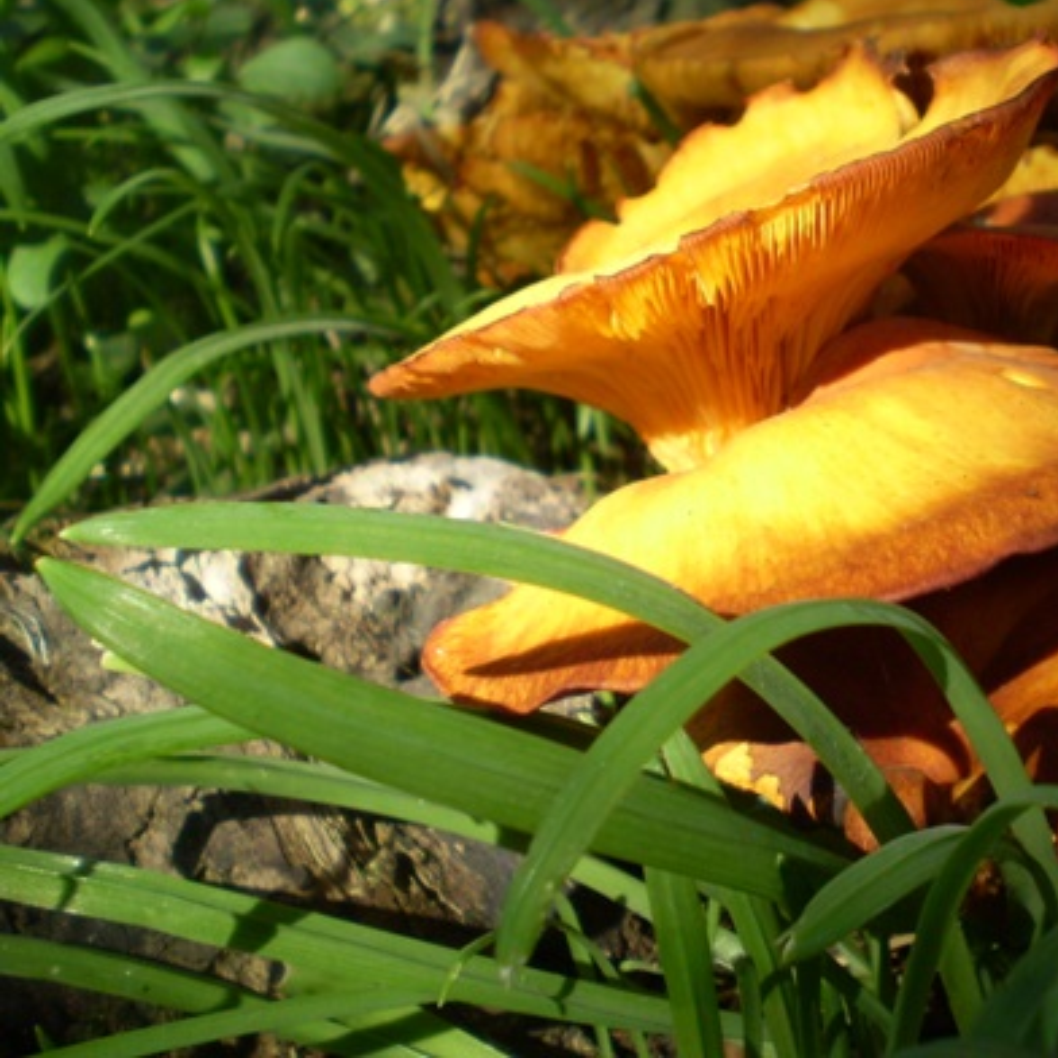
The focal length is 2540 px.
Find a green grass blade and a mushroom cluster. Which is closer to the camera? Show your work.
Green grass blade: at (511, 568), depth ~ 27.5 cm
Mushroom cluster: at (900, 452), depth ~ 31.6 cm
Comparison: 27.5 < 31.6
Closer: green grass blade
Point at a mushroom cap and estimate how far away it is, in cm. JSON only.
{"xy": [870, 500], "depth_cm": 30.9}
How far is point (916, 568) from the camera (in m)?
0.30
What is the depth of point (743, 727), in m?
0.32
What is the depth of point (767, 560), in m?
0.30
